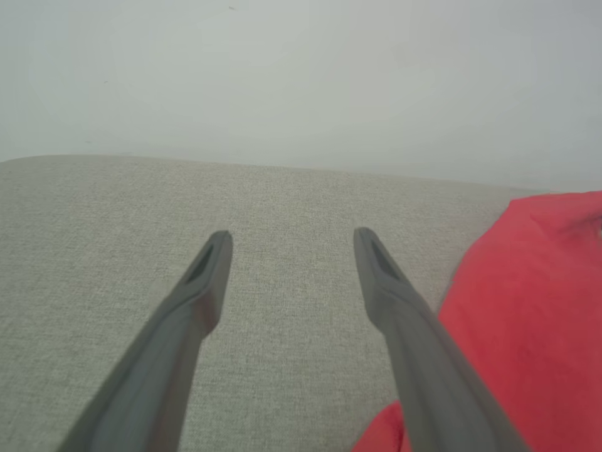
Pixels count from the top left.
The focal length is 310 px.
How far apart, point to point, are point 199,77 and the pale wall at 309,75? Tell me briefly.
Straight line: 17.3 cm.

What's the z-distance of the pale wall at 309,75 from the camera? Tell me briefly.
The depth is 47.6 cm.

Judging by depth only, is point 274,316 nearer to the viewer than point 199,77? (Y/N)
Y

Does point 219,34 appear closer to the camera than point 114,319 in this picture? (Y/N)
N

